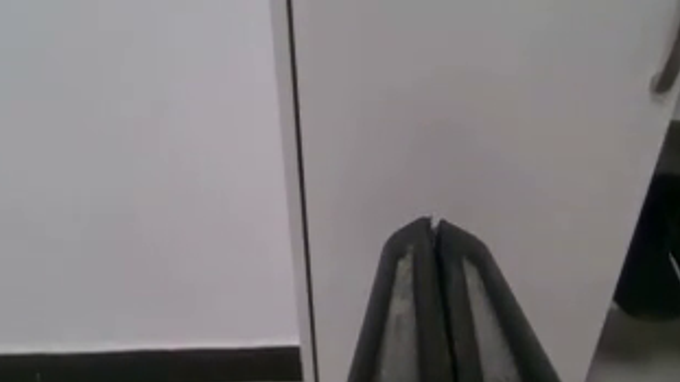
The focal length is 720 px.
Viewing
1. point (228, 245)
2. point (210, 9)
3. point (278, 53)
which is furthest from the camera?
point (228, 245)

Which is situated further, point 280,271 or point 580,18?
point 280,271

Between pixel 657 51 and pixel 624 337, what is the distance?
638 mm

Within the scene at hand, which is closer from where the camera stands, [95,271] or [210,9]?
[210,9]

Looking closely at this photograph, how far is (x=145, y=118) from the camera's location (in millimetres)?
878

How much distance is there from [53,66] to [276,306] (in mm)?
451

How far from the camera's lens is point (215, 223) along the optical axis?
975 mm

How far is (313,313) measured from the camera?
618mm

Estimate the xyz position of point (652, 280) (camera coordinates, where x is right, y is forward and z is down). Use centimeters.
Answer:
(34.4, 76.4, 9.8)

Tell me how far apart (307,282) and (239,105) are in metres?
0.346

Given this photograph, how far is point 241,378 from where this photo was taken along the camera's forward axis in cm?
115.0

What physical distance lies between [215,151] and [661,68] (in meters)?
0.556

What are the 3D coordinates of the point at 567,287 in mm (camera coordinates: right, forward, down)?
(203, 625, 86)

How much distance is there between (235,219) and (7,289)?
36.1 cm

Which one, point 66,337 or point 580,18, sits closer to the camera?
point 580,18

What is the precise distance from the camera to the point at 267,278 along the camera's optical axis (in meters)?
1.039

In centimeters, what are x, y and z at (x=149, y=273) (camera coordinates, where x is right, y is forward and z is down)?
(-27.2, 102.8, 12.0)

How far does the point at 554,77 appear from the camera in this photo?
1.642 feet

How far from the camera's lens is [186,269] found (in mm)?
1024

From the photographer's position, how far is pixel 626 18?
0.477 m

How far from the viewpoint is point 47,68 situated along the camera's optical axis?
2.763 feet

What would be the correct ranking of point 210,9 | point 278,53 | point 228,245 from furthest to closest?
point 228,245
point 210,9
point 278,53

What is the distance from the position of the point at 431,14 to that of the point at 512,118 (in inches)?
4.01
